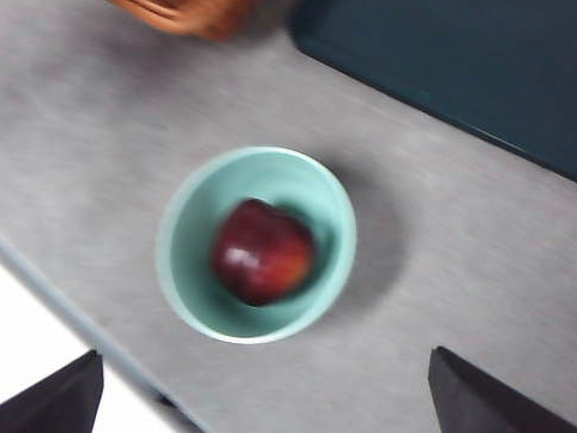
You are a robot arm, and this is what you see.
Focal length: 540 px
<question>Depth estimate for the bowl seen at x=187, y=276, please. Tell me briefly.</question>
<answer>About 12.9 inches.</answer>
<question>Depth estimate for the spot at x=47, y=78, please. Tell me briefly.</question>
<answer>About 18.9 inches.</answer>
<question>Depth estimate for the tray seen at x=497, y=59, please. Tell me briefly.</question>
<answer>About 14.2 inches.</answer>
